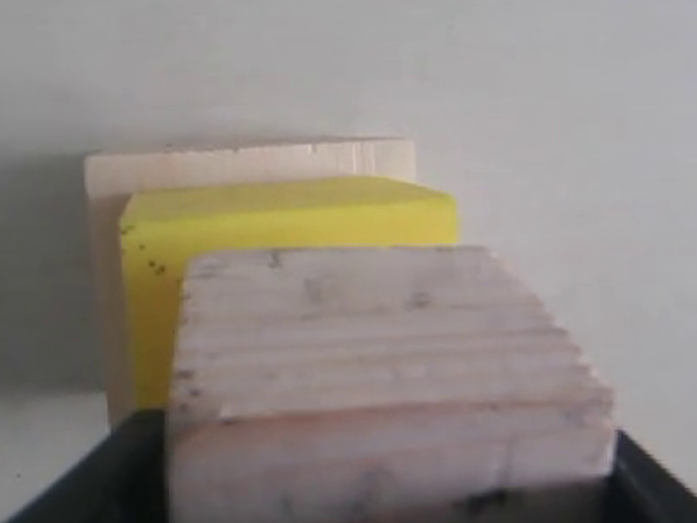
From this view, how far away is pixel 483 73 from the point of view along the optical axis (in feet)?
0.994

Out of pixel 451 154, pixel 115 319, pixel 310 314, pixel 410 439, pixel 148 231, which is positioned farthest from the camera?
pixel 451 154

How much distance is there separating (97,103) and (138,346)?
0.146 meters

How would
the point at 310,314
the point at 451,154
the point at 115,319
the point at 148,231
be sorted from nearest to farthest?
the point at 310,314, the point at 148,231, the point at 115,319, the point at 451,154

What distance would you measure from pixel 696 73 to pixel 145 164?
0.715 feet

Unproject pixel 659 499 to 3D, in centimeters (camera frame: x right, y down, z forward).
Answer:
(3.3, 2.5, 9.2)

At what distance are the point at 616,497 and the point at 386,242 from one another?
72 millimetres

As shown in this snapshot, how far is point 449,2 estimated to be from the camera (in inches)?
11.68

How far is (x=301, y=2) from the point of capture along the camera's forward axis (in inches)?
11.24

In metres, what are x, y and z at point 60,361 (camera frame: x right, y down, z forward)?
(-0.093, 0.032, 0.284)

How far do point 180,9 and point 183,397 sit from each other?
8.26 inches

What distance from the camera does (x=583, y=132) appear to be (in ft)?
1.031

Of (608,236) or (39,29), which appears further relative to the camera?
(608,236)

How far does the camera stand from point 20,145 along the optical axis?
0.272 meters

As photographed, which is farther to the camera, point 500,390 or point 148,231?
point 148,231

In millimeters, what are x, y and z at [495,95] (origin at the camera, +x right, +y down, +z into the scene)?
(52, -59, 305)

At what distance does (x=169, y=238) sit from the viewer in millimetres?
149

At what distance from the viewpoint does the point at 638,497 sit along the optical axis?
9.2 centimetres

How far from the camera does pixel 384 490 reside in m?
0.094

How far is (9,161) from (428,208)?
0.167 m

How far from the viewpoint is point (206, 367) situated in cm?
9.9

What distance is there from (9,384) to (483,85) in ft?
0.612

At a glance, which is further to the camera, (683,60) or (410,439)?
(683,60)
